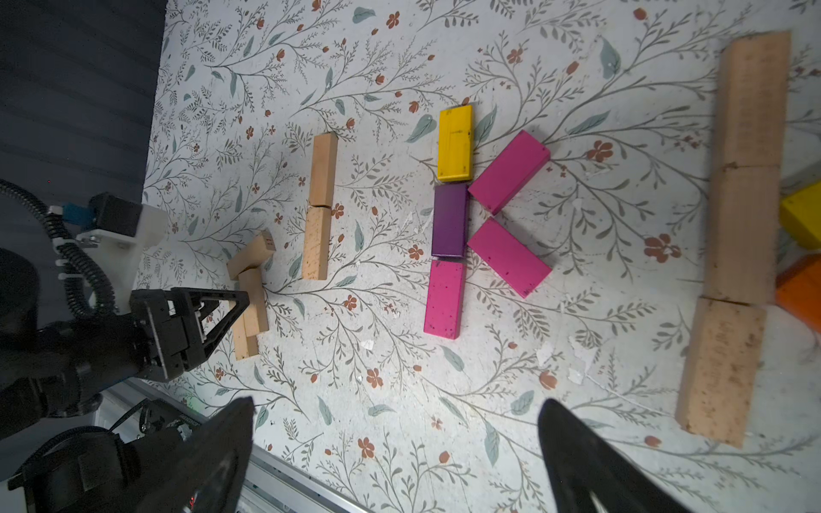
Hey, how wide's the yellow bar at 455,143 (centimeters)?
3.1 centimeters

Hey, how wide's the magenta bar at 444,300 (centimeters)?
3.0 centimeters

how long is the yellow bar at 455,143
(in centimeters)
6.2 centimeters

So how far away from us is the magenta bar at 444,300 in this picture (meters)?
0.246 meters

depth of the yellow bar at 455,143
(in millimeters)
253 millimeters

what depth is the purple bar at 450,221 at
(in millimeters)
250 millimeters

